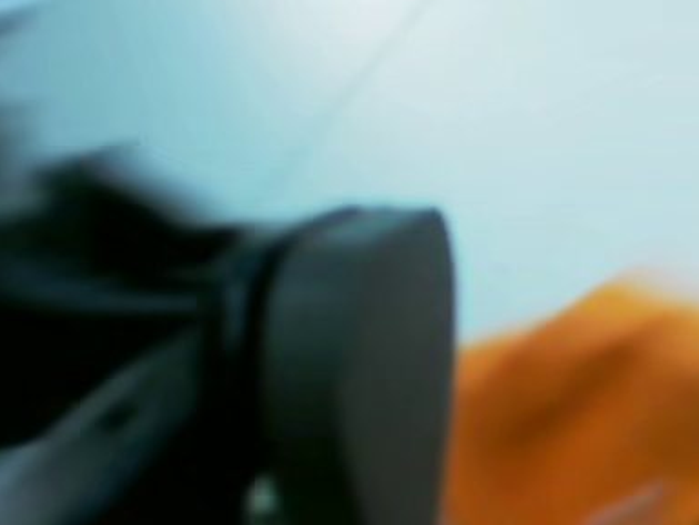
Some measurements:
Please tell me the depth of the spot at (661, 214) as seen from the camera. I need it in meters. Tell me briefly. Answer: Somewhere near 0.271 metres.
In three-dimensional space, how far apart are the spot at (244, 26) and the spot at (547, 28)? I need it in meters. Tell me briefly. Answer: They're about 0.151 metres apart.
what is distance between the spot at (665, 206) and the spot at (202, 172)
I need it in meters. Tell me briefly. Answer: ~0.197 metres
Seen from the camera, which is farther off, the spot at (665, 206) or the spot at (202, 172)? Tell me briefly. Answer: It would be the spot at (202, 172).
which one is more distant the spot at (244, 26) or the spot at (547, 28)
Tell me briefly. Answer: the spot at (244, 26)
